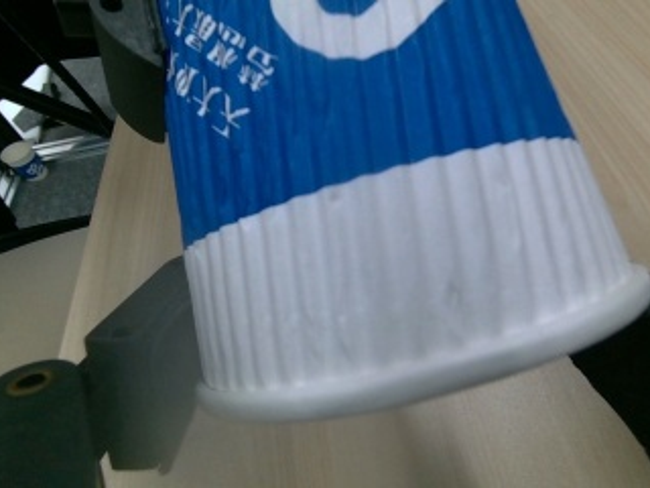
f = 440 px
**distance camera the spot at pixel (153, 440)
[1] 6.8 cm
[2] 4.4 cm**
[1] 6.8 cm

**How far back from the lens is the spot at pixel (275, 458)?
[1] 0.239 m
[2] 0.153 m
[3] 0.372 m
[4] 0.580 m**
[2] 0.153 m

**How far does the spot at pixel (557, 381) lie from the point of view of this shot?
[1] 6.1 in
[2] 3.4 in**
[1] 6.1 in

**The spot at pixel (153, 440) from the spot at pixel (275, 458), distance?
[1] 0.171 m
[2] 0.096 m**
[2] 0.096 m

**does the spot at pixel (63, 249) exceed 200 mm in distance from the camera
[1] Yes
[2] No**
[1] Yes

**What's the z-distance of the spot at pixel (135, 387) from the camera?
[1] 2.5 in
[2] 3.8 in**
[1] 2.5 in

